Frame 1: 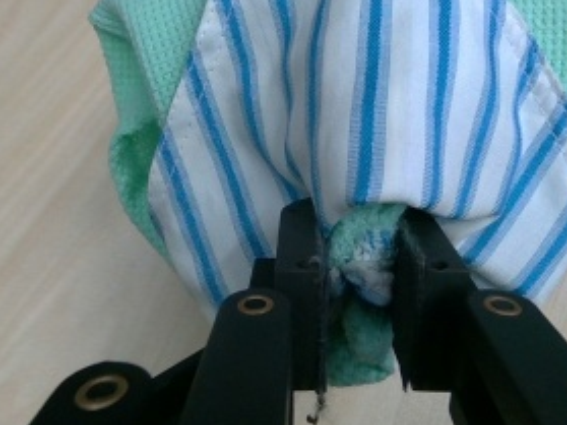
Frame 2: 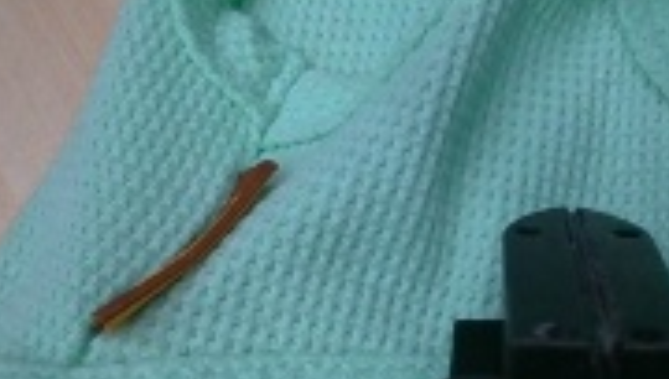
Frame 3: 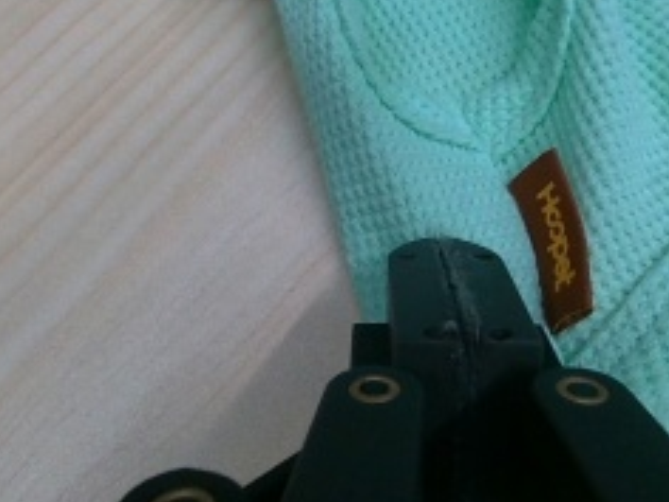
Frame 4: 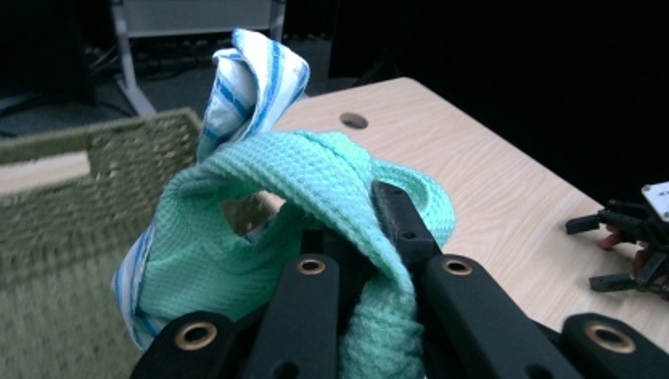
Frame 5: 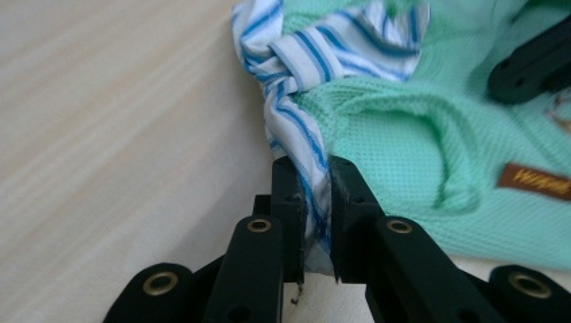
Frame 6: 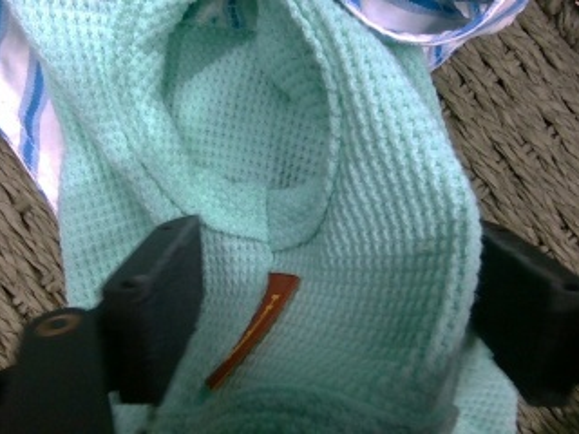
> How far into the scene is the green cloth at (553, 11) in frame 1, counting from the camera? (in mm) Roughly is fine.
roughly 93 mm
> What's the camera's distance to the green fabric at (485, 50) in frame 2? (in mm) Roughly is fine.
roughly 105 mm
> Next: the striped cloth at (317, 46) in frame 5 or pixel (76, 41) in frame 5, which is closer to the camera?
the striped cloth at (317, 46) in frame 5
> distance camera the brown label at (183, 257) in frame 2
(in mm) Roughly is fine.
roughly 107 mm
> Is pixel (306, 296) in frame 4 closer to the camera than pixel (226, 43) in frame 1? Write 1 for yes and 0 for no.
1
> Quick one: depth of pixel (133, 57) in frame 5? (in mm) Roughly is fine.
roughly 151 mm
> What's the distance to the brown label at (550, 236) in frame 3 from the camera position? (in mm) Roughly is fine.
roughly 93 mm
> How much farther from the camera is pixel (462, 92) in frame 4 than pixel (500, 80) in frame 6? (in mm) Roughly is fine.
1253 mm
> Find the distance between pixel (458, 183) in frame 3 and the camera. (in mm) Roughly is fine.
roughly 98 mm
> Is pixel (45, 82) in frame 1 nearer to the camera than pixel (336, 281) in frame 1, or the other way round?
pixel (336, 281) in frame 1
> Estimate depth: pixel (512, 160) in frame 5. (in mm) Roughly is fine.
roughly 117 mm
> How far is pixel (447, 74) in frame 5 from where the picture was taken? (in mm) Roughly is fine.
roughly 145 mm
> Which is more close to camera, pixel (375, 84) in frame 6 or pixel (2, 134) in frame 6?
pixel (375, 84) in frame 6
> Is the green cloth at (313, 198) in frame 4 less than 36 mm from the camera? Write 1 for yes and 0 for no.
0
